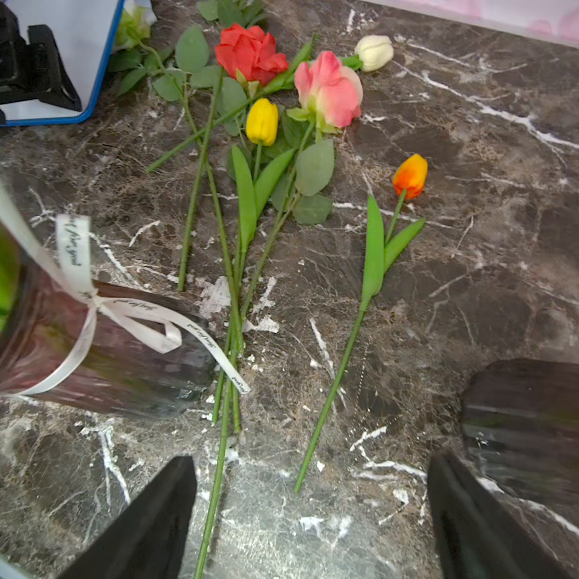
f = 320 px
Q: Suppose a hand presses on the camera-view left side of the yellow-orange tulip bloom located at x=410, y=175 and shoves it sideways; will the yellow-orange tulip bloom located at x=410, y=175 go away from the gripper or toward the gripper?
A: Away from the gripper
Q: For someone facing the lens head-on, which arm, right or left, would have to reach across their body to touch the yellow-orange tulip bloom located at x=410, y=175?
A: Right
Q: Gripper shoves the white tulip located at x=374, y=47 sideways, camera view: which way does it go, right or left?
A: Right
Q: On the horizontal interval spanning the centers of the white tulip located at x=374, y=47 and the yellow tulip located at x=265, y=115, which end, right or left, is the yellow tulip located at x=265, y=115 at?
A: Left
